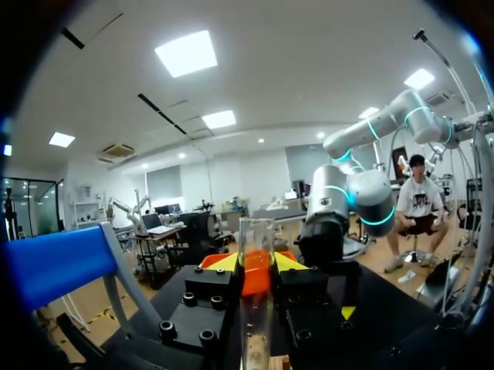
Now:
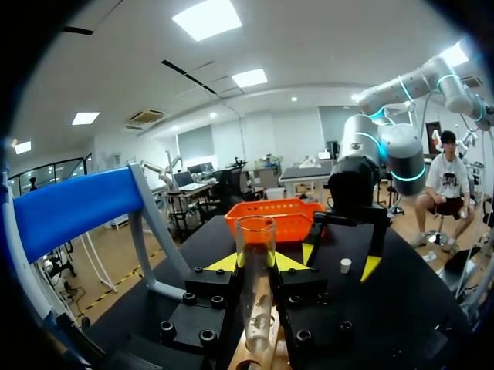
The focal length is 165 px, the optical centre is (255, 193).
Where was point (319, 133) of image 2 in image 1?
[286, 174]
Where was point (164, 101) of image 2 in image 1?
[136, 136]
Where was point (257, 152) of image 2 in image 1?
[224, 194]
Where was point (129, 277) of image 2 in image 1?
[100, 317]
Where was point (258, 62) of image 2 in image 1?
[229, 102]
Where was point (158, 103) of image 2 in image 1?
[130, 138]
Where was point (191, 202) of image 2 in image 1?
[159, 244]
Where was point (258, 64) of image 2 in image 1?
[229, 105]
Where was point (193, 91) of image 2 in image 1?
[164, 129]
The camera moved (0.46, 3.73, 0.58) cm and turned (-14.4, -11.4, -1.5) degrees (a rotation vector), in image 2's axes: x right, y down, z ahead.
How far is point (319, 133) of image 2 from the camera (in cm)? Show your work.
In image 1: (286, 174)
Lens distortion: too large to triangulate
Estimated depth ≈ 459.4 cm
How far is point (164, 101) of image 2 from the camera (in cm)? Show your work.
In image 1: (136, 136)
Lens distortion: too large to triangulate
Estimated depth ≈ 269.8 cm
